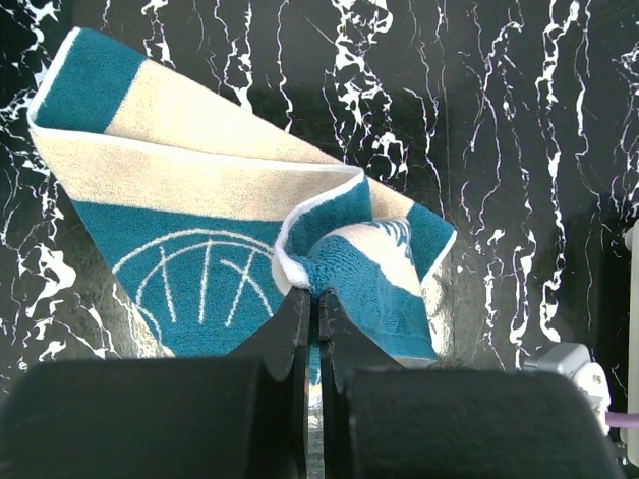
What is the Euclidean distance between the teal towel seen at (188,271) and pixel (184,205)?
5 cm or so.

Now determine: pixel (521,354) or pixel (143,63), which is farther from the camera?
I think pixel (521,354).

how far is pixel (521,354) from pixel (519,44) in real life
Approximately 32 cm.

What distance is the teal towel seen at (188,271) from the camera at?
Looks like 32 cm.

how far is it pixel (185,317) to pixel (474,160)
Roughly 31 cm.

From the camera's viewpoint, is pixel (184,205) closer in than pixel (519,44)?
yes

